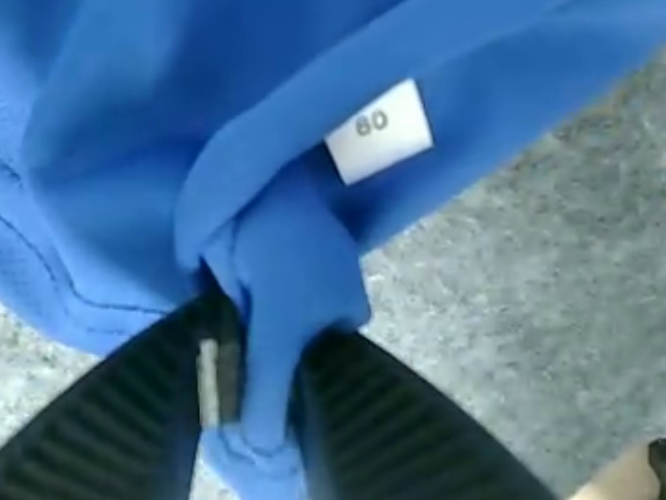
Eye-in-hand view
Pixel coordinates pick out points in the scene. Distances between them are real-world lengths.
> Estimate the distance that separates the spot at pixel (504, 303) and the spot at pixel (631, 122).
About 51 mm.
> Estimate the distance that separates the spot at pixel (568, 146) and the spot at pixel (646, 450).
About 108 mm.
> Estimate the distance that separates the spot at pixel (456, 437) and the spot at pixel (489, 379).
About 116 mm.
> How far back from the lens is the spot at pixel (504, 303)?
Roughly 201 mm.
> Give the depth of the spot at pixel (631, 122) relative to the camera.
That's 176 mm.
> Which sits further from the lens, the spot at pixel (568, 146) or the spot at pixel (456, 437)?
the spot at pixel (568, 146)
